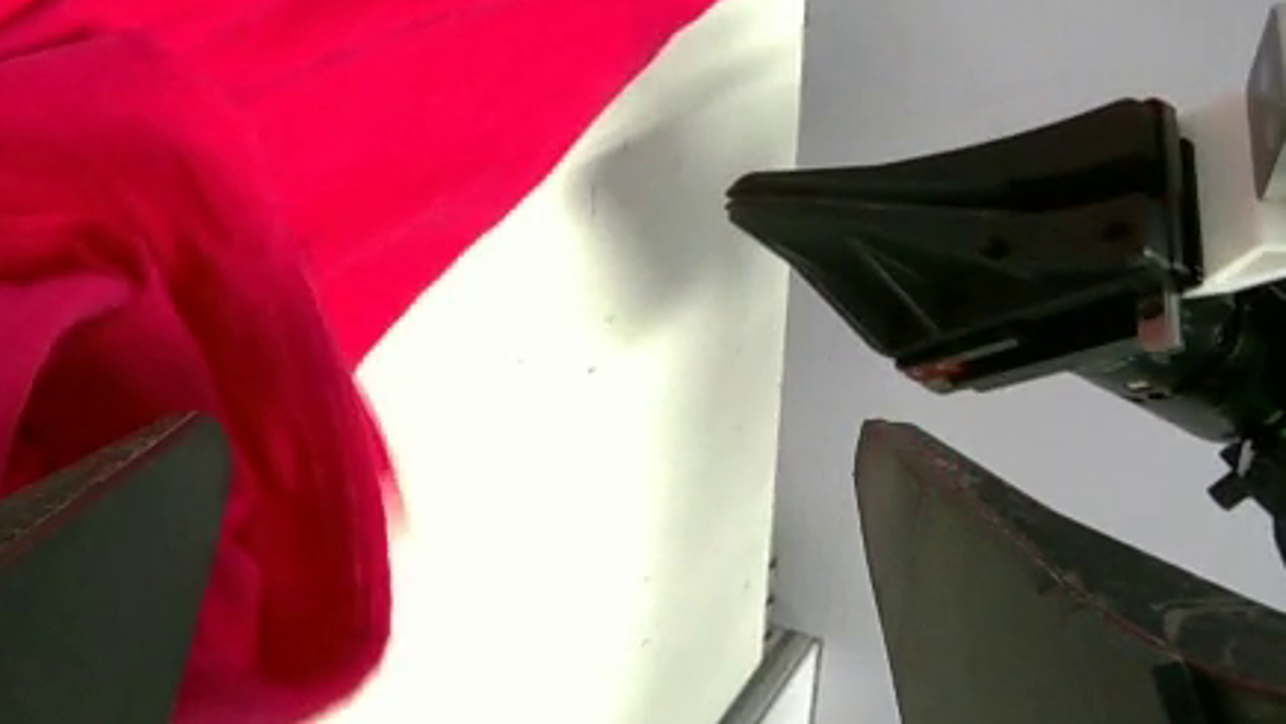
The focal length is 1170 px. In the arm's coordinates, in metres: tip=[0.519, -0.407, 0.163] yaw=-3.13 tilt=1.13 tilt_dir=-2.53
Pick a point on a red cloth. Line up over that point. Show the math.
Red cloth: at (116, 155)
Where the gripper would land: (50, 316)
Gap right in the image ≈ 0.017 m
Gap up in the image ≈ 0.025 m
Image right, in the arm's axes = (cos(yaw), sin(yaw)) = (cos(-3.13), sin(-3.13)) = (-1.000, -0.012)
Image up, in the arm's axes = (-sin(yaw), cos(yaw)) = (0.012, -1.000)
Move = gap right * image right + gap up * image up = 0.017 * (-1.000, -0.012) + 0.025 * (0.012, -1.000) = (-0.017, -0.025) m
Goal = tip + move = (0.519, -0.407) + (-0.017, -0.025) = (0.502, -0.432) m
Length of the move = sqrt((-0.017)^2 + (-0.025)^2) = 0.030 m
Lined up already (within 0.02 m)? 0.030 >= 0.02, so no
